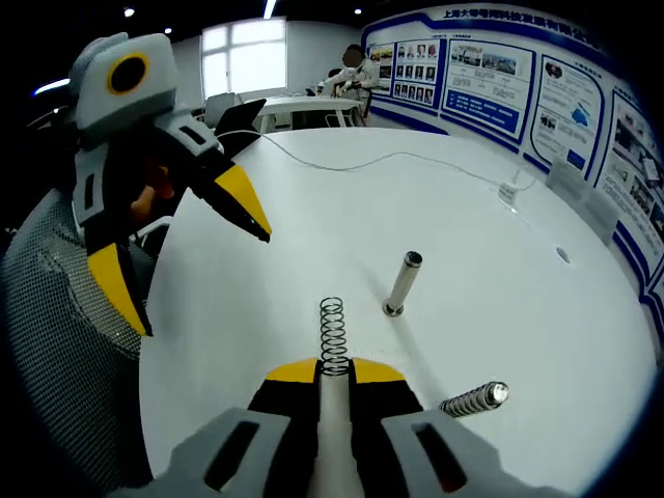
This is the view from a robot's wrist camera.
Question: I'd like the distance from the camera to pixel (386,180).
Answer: 33.9 cm

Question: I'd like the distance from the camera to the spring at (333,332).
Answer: 15.2 cm

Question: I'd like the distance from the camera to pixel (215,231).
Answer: 23.0 cm

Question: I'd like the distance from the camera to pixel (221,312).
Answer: 15.7 cm

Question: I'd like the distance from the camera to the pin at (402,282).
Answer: 13.8 cm

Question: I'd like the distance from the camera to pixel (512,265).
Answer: 21.0 cm

